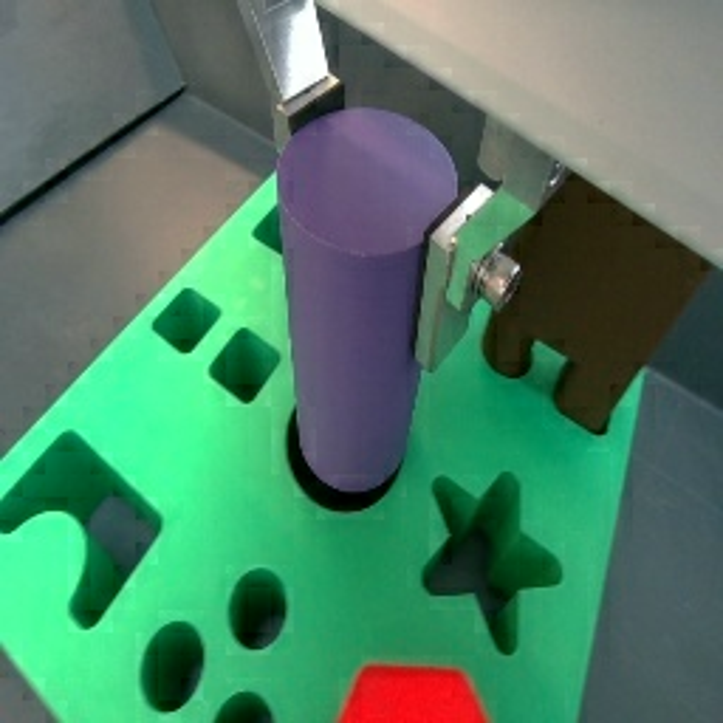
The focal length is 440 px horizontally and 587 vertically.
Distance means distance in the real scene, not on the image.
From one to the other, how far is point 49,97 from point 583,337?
1.321 feet

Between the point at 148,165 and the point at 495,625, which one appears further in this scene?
the point at 148,165

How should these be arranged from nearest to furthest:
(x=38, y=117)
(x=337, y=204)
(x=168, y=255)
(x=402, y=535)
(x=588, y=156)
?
(x=588, y=156) < (x=337, y=204) < (x=402, y=535) < (x=168, y=255) < (x=38, y=117)

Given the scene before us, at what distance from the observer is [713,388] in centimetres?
27.0

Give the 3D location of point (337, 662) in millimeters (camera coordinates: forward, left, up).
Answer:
(155, 6, -80)

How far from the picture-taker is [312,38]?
0.455 ft

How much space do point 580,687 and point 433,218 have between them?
0.134 metres

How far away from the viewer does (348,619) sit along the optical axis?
0.162m

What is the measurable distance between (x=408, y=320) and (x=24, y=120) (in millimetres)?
359

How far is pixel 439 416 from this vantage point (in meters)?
0.204

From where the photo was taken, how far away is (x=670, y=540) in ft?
0.762

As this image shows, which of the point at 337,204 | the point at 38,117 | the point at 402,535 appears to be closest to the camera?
the point at 337,204

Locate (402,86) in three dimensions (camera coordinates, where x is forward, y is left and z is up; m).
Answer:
(0.306, -0.034, 0.144)

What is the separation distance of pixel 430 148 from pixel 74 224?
0.302 m

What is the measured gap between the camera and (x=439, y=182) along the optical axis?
12.8 centimetres

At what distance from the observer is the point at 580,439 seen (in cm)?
20.1

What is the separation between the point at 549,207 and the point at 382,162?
70mm

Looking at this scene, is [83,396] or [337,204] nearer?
[337,204]

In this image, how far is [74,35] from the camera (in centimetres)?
36.1

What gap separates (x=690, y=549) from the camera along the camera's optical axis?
23.1cm

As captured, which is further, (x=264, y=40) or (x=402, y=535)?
(x=402, y=535)

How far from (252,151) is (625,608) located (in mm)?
356

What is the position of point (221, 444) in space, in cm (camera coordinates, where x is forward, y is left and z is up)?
(19.3, 5.8, -2.7)
